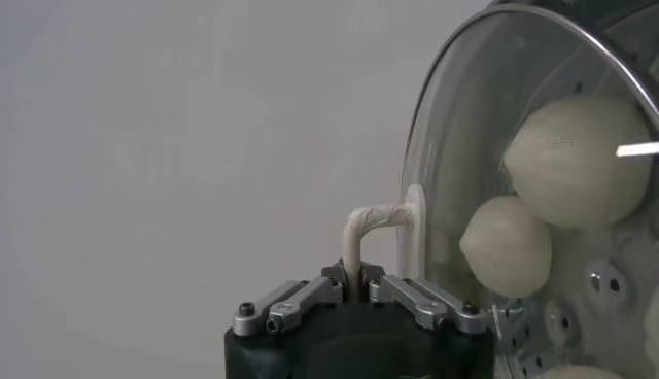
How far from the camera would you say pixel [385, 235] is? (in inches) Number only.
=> 19.4
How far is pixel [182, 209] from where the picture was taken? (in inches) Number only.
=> 18.0
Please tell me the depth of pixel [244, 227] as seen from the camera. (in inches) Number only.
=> 18.3
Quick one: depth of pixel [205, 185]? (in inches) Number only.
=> 17.9
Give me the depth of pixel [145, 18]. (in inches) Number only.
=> 16.6
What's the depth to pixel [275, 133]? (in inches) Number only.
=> 18.0
